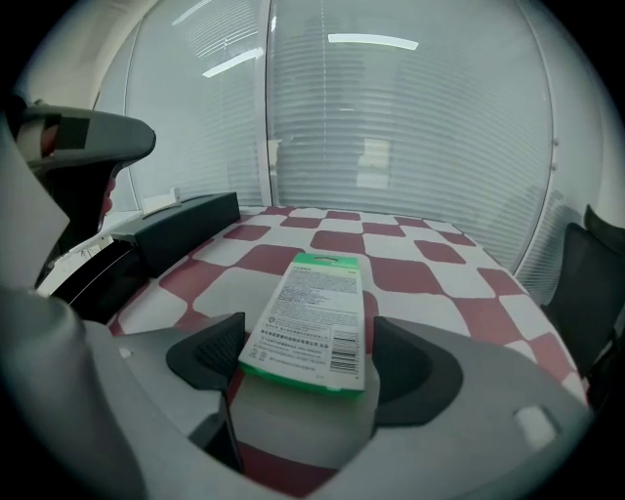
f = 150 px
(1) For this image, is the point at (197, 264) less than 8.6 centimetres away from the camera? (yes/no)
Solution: no
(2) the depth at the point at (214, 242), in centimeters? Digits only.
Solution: 23.1
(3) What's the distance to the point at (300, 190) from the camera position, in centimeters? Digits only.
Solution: 40.4
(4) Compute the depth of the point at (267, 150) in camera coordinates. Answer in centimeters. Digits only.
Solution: 35.6
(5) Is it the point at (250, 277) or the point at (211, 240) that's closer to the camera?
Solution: point at (250, 277)
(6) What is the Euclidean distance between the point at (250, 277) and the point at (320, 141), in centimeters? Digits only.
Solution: 36.1
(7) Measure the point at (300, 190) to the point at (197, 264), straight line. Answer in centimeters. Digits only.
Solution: 31.8
